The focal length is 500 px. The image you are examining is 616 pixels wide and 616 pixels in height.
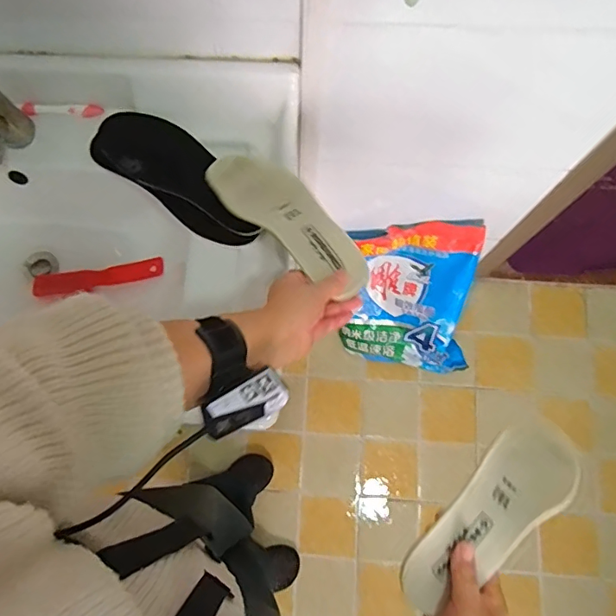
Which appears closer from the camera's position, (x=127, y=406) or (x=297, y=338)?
(x=127, y=406)

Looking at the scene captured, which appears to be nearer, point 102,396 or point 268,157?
point 102,396

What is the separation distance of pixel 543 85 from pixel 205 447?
1191 mm

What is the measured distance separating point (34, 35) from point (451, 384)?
4.168ft

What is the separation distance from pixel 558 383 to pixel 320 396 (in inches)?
27.74

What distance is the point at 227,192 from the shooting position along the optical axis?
2.132 feet

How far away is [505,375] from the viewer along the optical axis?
1461 millimetres

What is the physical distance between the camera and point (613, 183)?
5.273ft

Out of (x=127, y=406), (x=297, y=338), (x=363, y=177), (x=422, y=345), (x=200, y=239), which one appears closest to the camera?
(x=127, y=406)

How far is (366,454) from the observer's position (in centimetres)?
141.8

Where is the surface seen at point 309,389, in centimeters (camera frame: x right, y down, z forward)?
(0.2, 23.5, 144.5)

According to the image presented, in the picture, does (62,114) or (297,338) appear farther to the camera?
(62,114)

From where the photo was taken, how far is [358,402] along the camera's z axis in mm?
1439

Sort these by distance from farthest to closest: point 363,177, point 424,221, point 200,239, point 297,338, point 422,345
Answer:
point 422,345 → point 424,221 → point 363,177 → point 200,239 → point 297,338

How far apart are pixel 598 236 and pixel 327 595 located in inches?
51.63

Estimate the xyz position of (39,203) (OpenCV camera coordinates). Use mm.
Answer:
(-441, -171, 799)

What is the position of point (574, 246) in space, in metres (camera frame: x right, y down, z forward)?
(0.818, -0.188, 1.606)

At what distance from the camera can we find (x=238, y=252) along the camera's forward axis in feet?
2.242

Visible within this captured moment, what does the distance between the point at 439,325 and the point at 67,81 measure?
96.1 cm

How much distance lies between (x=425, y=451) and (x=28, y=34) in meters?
1.253

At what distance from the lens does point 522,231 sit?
3.911 ft

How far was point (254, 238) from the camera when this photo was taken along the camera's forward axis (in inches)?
26.47

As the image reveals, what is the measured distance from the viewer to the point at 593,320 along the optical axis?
1500 mm
